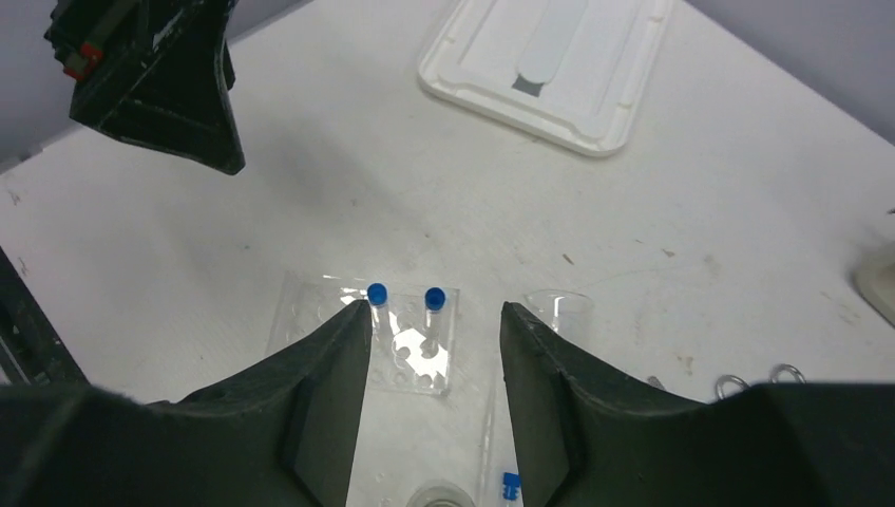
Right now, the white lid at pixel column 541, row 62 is 40.9 cm from the gripper tips.
